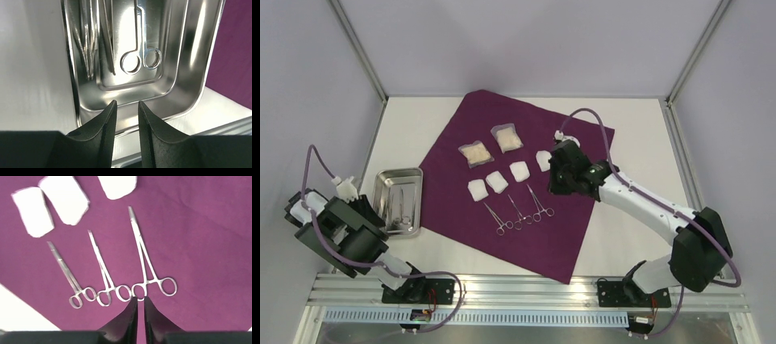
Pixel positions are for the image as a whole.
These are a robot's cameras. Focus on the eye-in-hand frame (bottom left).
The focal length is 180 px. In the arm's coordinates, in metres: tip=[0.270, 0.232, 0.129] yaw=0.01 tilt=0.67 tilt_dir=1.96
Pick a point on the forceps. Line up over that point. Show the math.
Forceps: at (143, 260)
Where the gripper would land: (163, 271)
Offset right in the image: about -0.030 m
Offset up in the image: about 0.016 m
Image right, in the arm's axes = (cos(yaw), sin(yaw)) = (cos(0.01), sin(0.01)) = (1.000, 0.010)
Image up, in the arm's axes = (-sin(yaw), cos(yaw)) = (-0.010, 1.000)
Move = offset right * image right + offset up * image up = -0.030 * (1.000, 0.010) + 0.016 * (-0.010, 1.000) = (-0.030, 0.016) m
New position = tip + move = (0.270, 0.232) + (-0.030, 0.016) = (0.240, 0.248) m
Length of the move = sqrt((-0.030)^2 + 0.016^2) = 0.034 m
Lined up before the move (within 0.02 m)? 0.034 >= 0.02, so no
